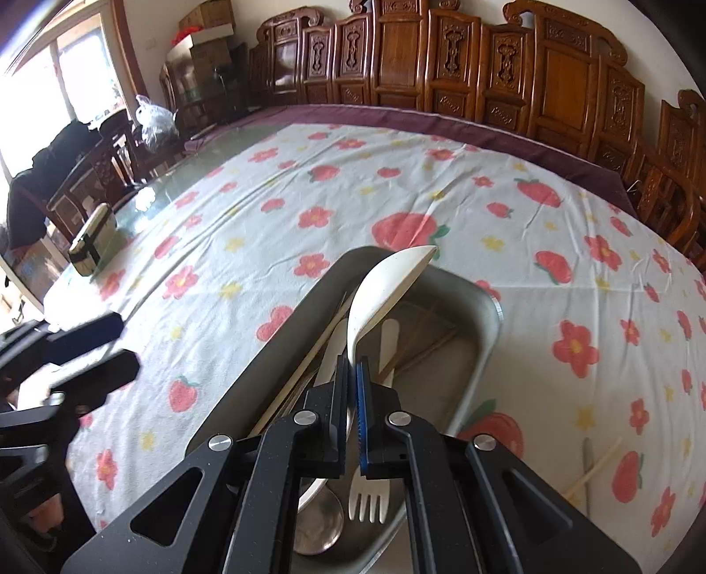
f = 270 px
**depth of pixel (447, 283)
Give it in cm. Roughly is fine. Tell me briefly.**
Depth: 18 centimetres.

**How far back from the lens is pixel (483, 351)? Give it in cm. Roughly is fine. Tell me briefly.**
Roughly 18 centimetres.

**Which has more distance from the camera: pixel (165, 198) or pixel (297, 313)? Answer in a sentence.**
It would be pixel (165, 198).

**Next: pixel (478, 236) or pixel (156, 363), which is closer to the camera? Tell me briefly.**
Looks like pixel (156, 363).

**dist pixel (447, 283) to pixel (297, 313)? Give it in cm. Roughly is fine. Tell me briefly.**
Best guess: 11 centimetres.

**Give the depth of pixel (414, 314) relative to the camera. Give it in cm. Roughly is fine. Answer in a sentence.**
It's about 22 centimetres away.

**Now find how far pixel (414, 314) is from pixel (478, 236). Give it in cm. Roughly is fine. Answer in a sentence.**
It's about 13 centimetres.

